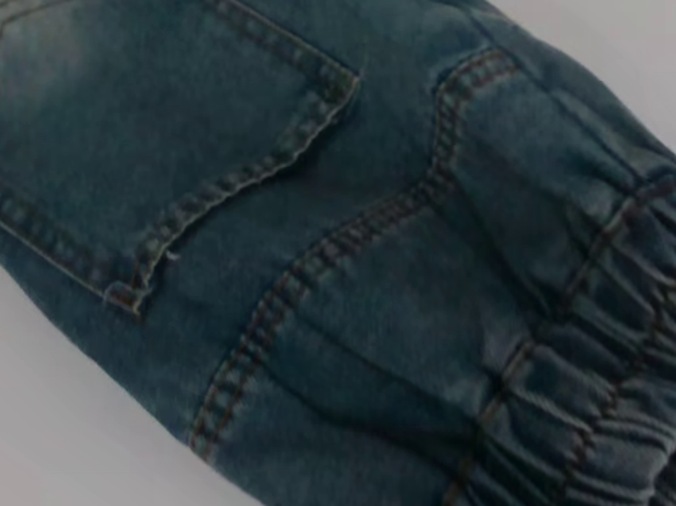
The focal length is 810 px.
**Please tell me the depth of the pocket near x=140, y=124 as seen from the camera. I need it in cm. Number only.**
28.6

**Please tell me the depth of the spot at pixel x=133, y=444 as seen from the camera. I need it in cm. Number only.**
26.6

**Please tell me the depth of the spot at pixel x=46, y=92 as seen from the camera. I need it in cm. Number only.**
29.8

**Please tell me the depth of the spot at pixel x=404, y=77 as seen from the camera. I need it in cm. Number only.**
26.9

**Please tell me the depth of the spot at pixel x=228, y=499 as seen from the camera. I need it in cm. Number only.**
25.5

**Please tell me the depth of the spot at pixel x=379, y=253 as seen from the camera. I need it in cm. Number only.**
25.2

